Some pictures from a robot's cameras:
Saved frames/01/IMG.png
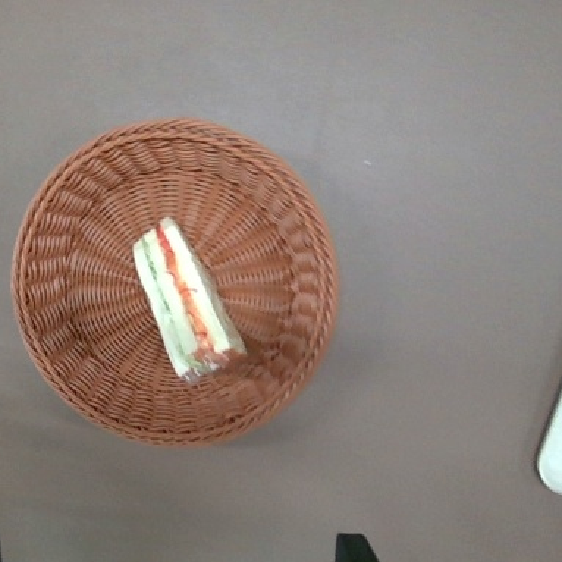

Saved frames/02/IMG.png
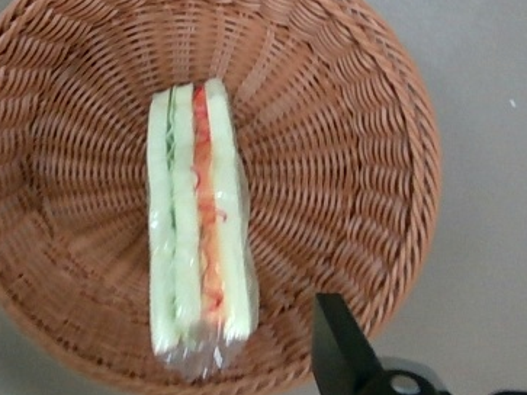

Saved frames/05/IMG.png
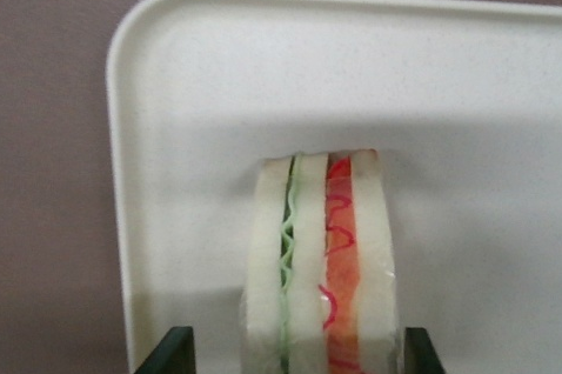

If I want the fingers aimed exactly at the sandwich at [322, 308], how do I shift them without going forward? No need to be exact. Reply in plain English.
The sideways and vertical offset from the gripper's axis to the sandwich at [322, 308] is 1cm to the right and 2cm up.
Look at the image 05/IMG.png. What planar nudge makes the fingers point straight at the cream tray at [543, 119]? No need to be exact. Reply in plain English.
In its own frame, the gripper should go toward the cream tray at [543, 119] by 10cm to the right and 8cm up.
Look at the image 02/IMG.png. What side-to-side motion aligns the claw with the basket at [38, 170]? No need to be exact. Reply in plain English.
Measured sideways from the fingers, the position of the basket at [38, 170] is 9cm to the left.
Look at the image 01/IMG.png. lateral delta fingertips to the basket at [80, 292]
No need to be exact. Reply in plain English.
The TCP must translate sideways to align with the basket at [80, 292], by 12cm to the left.
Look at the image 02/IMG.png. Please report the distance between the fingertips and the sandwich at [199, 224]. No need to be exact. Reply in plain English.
From the end effector fingertips to the sandwich at [199, 224] it is 13cm.
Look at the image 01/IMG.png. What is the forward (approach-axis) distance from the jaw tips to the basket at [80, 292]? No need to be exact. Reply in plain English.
The forward distance from the fingertips along the gripper's axis to the basket at [80, 292] is 41cm.
